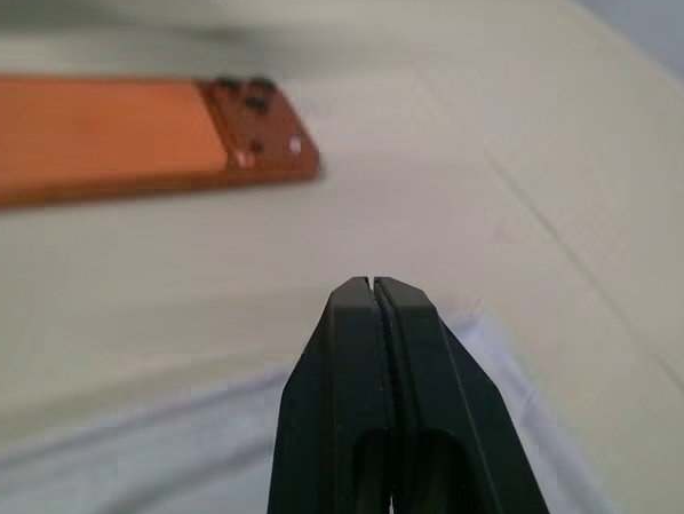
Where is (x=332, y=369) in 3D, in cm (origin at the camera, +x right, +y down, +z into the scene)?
(-0.1, 1.6, 6.5)

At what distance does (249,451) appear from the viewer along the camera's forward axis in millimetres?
134

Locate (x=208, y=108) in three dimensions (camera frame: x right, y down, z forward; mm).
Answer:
(-67, -75, 225)

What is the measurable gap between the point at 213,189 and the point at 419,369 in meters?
0.160

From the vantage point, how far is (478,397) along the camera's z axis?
6.4 cm

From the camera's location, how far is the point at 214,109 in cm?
22.6

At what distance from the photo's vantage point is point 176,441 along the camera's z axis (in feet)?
0.427

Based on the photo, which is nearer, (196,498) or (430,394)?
(430,394)

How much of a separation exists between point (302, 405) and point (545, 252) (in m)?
0.209

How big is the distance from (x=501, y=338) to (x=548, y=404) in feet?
0.100

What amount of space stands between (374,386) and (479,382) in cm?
1.6

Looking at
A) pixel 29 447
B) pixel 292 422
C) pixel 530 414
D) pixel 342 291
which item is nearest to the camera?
pixel 292 422

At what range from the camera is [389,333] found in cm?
7.2

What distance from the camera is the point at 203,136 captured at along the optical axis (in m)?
0.211

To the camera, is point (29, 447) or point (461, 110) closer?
point (29, 447)

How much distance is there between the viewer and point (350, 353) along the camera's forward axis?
6.7 cm

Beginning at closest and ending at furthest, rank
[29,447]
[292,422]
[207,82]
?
[292,422] → [29,447] → [207,82]

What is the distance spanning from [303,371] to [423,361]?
18mm

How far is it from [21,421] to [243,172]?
5.03 inches

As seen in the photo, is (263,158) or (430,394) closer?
(430,394)

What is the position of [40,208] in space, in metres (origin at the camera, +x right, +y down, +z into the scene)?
(-0.115, -0.018, 0.168)

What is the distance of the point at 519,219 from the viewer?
0.251 metres

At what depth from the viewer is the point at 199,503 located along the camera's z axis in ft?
0.400
